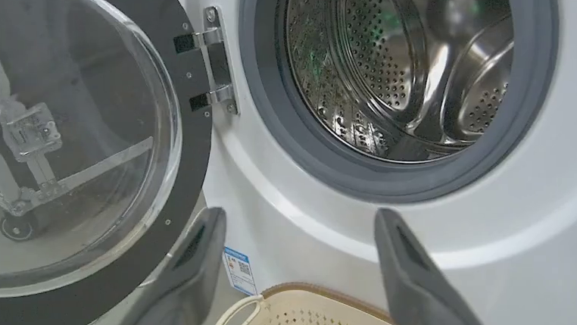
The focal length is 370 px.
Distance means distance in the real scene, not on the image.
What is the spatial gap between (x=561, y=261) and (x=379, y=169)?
21.3 centimetres

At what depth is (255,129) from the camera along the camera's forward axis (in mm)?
537

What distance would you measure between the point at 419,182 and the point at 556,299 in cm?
17.4

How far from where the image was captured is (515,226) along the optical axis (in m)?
0.359

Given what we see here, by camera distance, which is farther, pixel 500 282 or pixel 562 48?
pixel 500 282

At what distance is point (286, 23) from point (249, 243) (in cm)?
35.3

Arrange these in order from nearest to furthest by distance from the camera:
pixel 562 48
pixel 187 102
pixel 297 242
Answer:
pixel 562 48, pixel 187 102, pixel 297 242

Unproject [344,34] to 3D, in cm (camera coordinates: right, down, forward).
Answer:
(9.8, -22.3, 67.3)

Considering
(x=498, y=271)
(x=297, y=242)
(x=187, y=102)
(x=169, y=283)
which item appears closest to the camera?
(x=169, y=283)

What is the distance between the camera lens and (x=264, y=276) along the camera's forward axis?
65.4 cm

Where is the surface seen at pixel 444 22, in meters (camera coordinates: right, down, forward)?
(0.274, -0.246, 0.675)

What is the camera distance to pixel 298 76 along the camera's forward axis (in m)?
0.559

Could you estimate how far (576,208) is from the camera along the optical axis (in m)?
0.310

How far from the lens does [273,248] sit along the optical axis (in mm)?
599

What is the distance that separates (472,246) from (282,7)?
0.367 m

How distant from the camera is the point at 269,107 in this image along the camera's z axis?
1.646 feet

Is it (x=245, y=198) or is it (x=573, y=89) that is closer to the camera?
(x=573, y=89)

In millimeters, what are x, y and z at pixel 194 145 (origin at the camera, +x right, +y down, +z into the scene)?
(-127, -24, 511)

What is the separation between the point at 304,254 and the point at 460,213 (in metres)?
0.244

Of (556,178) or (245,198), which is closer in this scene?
(556,178)

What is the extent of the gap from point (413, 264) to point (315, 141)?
0.438 meters

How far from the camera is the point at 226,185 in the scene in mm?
607

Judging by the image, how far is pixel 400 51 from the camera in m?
0.714
